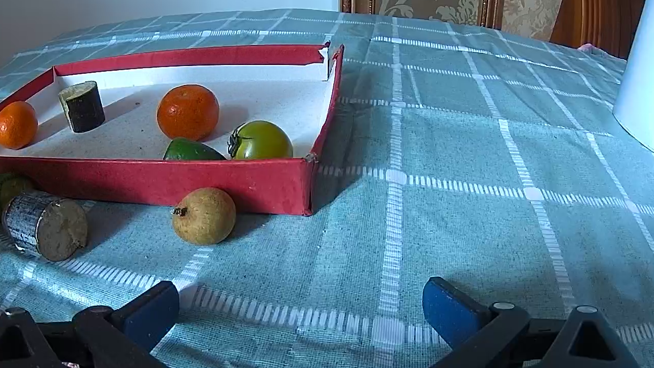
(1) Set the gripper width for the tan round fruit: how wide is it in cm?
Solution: roughly 3.1 centimeters
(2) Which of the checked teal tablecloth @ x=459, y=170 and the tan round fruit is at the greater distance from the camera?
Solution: the checked teal tablecloth
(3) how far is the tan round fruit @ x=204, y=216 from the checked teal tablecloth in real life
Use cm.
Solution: roughly 15.8 centimeters
